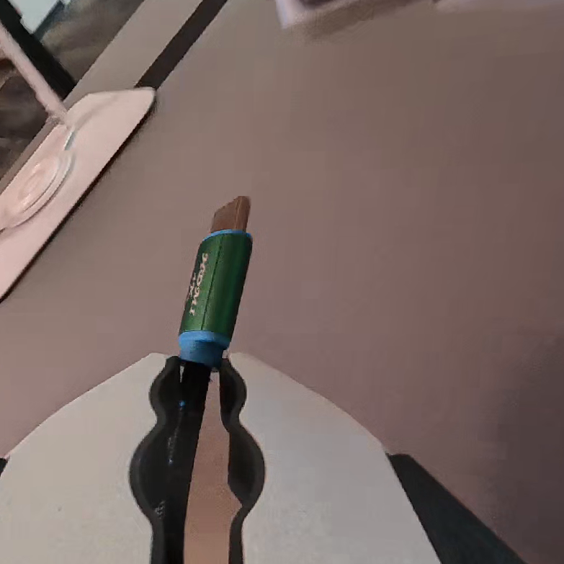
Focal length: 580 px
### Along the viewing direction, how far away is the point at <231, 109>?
Roughly 0.408 m from the viewpoint.

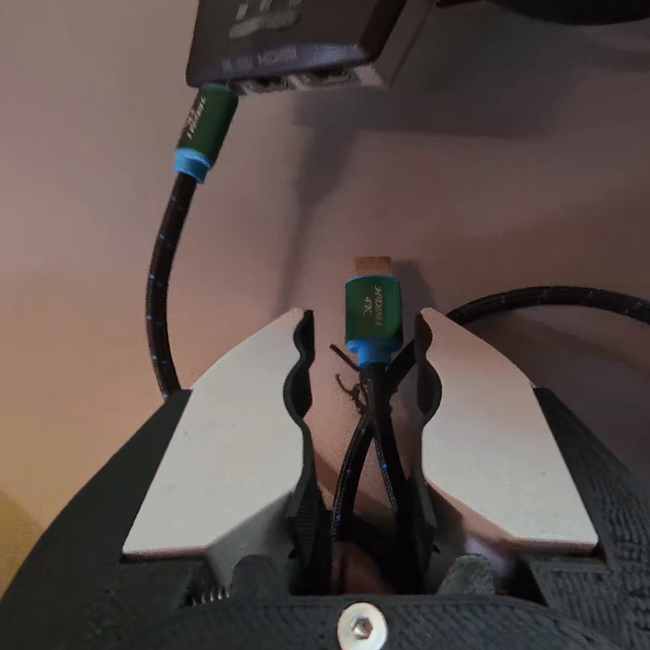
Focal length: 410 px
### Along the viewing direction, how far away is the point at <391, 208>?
Roughly 0.169 m from the viewpoint.

